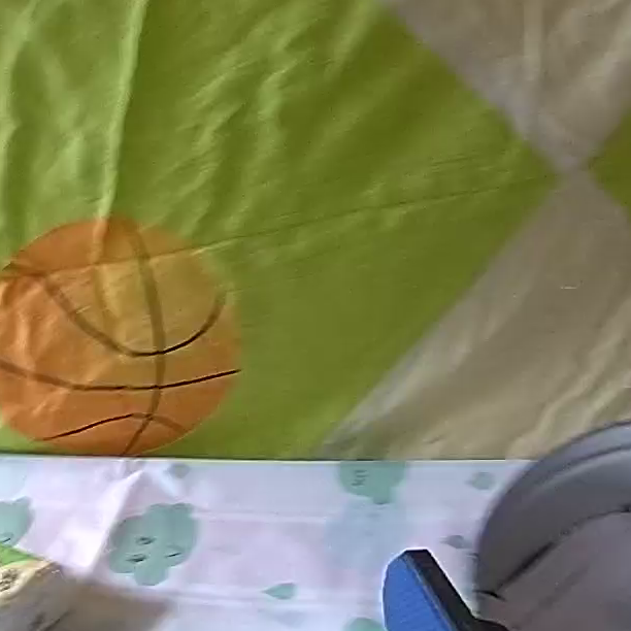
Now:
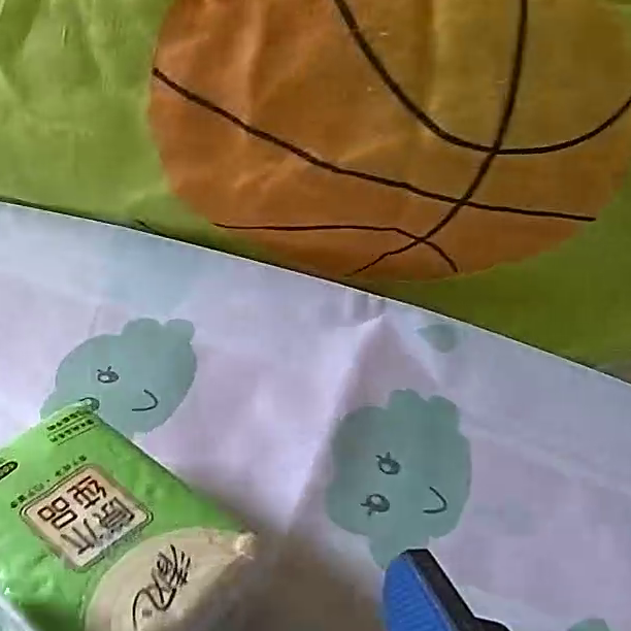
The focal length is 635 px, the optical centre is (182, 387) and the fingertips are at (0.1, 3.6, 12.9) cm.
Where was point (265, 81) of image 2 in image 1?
[35, 348]
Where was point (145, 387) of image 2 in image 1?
[4, 531]
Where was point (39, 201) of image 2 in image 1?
out of view
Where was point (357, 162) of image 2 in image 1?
[93, 381]
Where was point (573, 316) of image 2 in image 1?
[267, 433]
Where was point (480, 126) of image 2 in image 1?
[148, 342]
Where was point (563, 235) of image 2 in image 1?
[228, 386]
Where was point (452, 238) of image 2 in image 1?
[165, 410]
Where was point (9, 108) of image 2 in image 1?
out of view
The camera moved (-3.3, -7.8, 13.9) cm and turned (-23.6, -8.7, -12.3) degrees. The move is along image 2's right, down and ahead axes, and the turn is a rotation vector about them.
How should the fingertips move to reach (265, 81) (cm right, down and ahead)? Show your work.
Match in image 1: (35, 348)
Lens distortion: too large to triangulate
Depth ~ 16.8 cm
Right of the camera ~ 2.4 cm
Down from the camera ~ -8.9 cm
From the fingertips = (right, down, depth) - fingertips = (2.4, -8.9, 16.8) - (0.1, 3.6, 12.9) = (2.3, -12.5, 3.9) cm
Would the fingertips close on that exact spot? no
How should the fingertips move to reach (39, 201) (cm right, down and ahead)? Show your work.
Match in image 1: out of view, so can't triangulate
Depth ~ 25.6 cm
Right of the camera ~ -6.0 cm
Down from the camera ~ -7.9 cm
From the fingertips = (right, down, depth) - fingertips = (-6.0, -7.9, 25.6) - (0.1, 3.6, 12.9) = (-6.1, -11.5, 12.7) cm
Would the fingertips close on that exact spot? no
